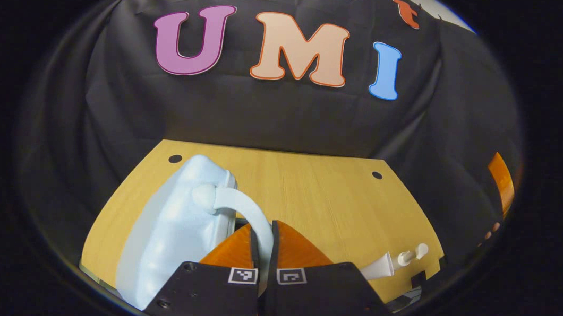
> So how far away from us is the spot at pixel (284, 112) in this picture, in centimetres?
59.0 cm.
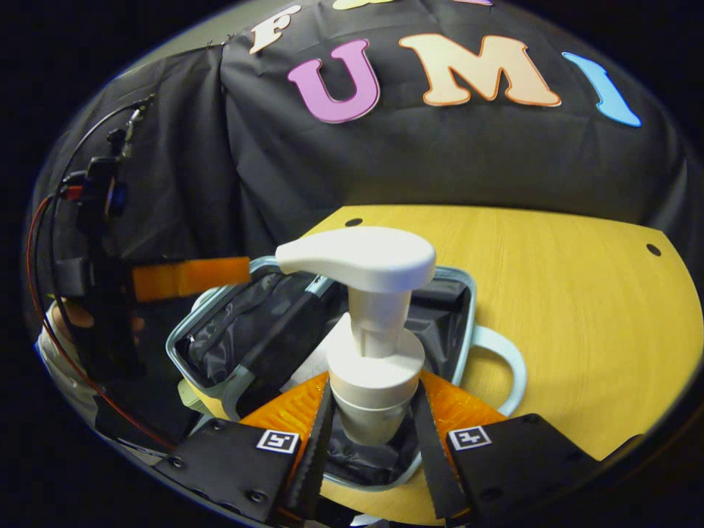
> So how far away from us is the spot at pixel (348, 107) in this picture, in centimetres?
56.6 cm.
